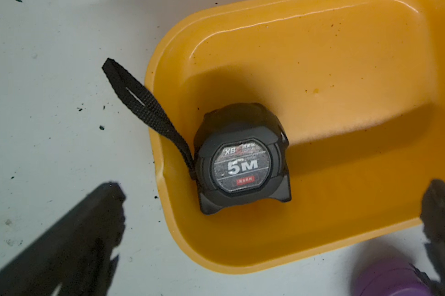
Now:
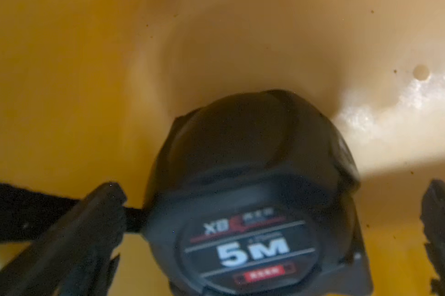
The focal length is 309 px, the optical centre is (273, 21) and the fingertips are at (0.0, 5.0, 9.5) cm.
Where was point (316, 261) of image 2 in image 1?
[268, 173]
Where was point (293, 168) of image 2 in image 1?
[265, 120]
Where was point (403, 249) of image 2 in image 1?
[305, 184]
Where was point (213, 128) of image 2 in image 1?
[229, 110]
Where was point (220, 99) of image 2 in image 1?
[226, 105]
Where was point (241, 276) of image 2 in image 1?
[234, 181]
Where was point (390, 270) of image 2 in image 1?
[298, 192]
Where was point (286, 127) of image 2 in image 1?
[261, 109]
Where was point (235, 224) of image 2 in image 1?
[237, 150]
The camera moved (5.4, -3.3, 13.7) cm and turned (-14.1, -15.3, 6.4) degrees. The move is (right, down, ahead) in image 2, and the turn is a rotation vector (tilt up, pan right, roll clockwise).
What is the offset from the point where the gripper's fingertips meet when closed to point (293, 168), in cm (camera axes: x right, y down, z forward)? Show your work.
Match in image 1: (265, 120)
Lens distortion: small
With the camera's turn undone = (265, 120) rotated by (14.1, 15.3, -6.4) degrees = (355, 38)
Parallax in y = 38 − 168 = -130 px
Pixels from centre = 38 − 21 = 17 px
Depth = (focal length × move down − pixels from centre × move ahead) ÷ parallax = (309 × (-3.3) − 17 × 13.7) ÷ (-130) = (-1019.7 − 232.9) ÷ (-130) = -1252.6 ÷ (-130) = 9.6 cm
Right of the camera ≈ 0.6 cm
Down from the camera ≈ 4.3 cm
From the fingertips = (right, down, depth) − fingertips = (0.6, 4.3, 9.6) − (0.0, 5.0, 9.5) = (0.6, -0.7, 0.1) cm
If I closed now, would that point be between the fingertips? yes
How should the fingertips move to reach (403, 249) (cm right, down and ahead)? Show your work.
Match in image 1: (305, 184)
Lens distortion: small
With the camera's turn undone = (305, 184) rotated by (14.1, 15.3, -6.4) degrees = (400, 95)
Parallax in y = 95 − 249 = -154 px
Pixels from centre = 95 − 21 = 74 px
Depth = (focal length × move down − pixels from centre × move ahead) ÷ parallax = (309 × (-3.3) − 74 × 13.7) ÷ (-154) = (-1019.7 − 1013.8) ÷ (-154) = -2033.5 ÷ (-154) = 13.2 cm
Right of the camera ≈ 5.6 cm
Down from the camera ≈ 9.1 cm
From the fingertips = (right, down, depth) − fingertips = (5.6, 9.1, 13.2) − (0.0, 5.0, 9.5) = (5.6, 4.1, 3.7) cm
If I closed now, would that point be between the fingertips? no
